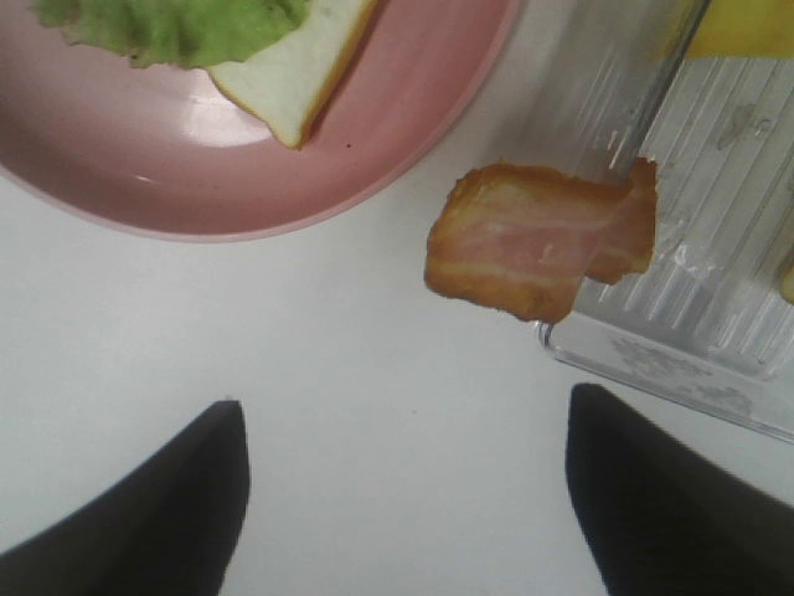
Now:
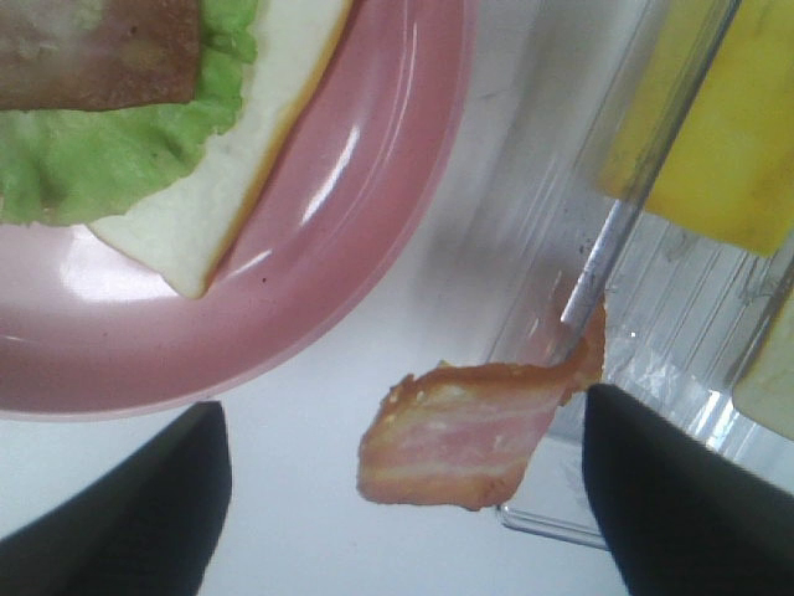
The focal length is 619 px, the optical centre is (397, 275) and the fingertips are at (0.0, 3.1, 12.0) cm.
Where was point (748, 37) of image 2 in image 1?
out of view
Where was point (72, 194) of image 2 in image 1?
[203, 43]
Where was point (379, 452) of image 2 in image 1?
[443, 245]
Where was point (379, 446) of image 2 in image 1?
[443, 239]
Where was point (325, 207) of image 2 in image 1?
[403, 81]
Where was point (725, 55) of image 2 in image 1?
out of view
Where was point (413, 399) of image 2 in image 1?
[475, 193]
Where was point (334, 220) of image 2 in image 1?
[410, 92]
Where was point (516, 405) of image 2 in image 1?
[565, 215]
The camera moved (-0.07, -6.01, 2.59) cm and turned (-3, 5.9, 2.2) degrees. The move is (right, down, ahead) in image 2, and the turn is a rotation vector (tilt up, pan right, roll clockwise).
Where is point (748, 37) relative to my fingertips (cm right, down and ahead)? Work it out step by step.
Match in image 1: out of view, so can't triangulate
Depth ~ 13.9 cm
Right of the camera = (x - centre x) * depth / focal length = (748 - 397) * 13.9 / 619 = 7.9 cm
Down from the camera = (y - centre y) * depth / focal length = (37 - 275) * 13.9 / 619 = -5.3 cm
From the fingertips = (right, down, depth) - fingertips = (7.9, -5.3, 13.9) - (0.0, 3.1, 12.0) = (7.9, -8.4, 1.9) cm
Between the fingers? no
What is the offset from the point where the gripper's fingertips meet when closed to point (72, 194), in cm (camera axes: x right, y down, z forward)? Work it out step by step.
Match in image 1: (203, 43)
Lens distortion: small
Corrected for the turn = (203, 43) rotated by (3, -5.9, -2.2) degrees = (115, 4)
Disparity in y = 4 - 194 = -190 px
Pixels from centre = 4 - 275 = -271 px
Depth = (focal length * move down - pixels from centre * move ahead) / disparity = (619 * (-6.01) - (-271) * 2.59) / (-190) = (-3720.19 - (-701.89)) / (-190) = -3018.3 / (-190) = 15.9 cm
Right of the camera = (x - centre x) * depth / focal length = (72 - 397) * 15.9 / 619 = -8.3 cm
Down from the camera = (y - centre y) * depth / focal length = (194 - 275) * 15.9 / 619 = -2.1 cm
From the fingertips = (right, down, depth) - fingertips = (-8.3, -2.1, 15.9) - (0.0, 3.1, 12.0) = (-8.3, -5.2, 3.9) cm
Between the fingers? no
